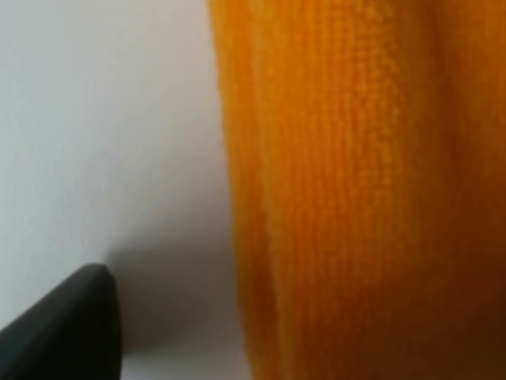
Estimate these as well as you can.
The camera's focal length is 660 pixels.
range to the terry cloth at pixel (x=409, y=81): 95 mm.
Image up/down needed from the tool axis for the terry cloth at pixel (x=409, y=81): Up.
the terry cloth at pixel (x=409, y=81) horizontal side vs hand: Right.
